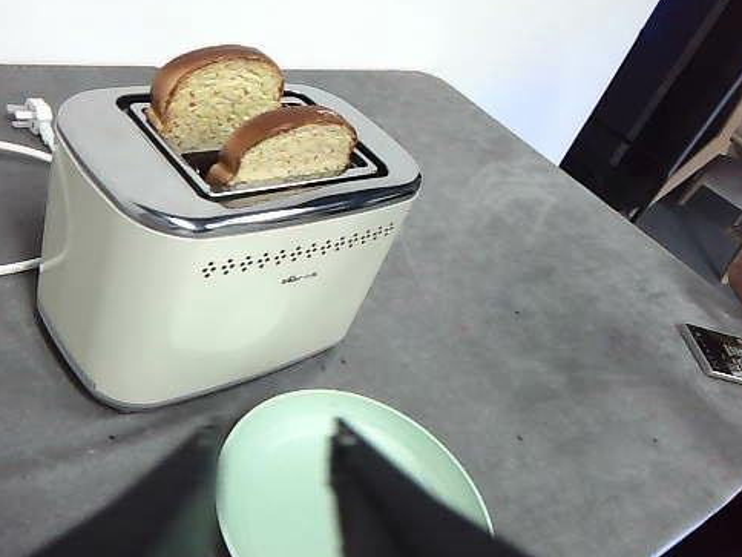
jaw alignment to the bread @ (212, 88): left 4.2 centimeters, up 4.2 centimeters
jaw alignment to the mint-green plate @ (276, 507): right 0.0 centimeters, down 22.5 centimeters
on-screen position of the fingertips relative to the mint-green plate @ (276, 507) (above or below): above
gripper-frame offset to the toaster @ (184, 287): left 5.4 centimeters, down 6.5 centimeters, forward 27.2 centimeters
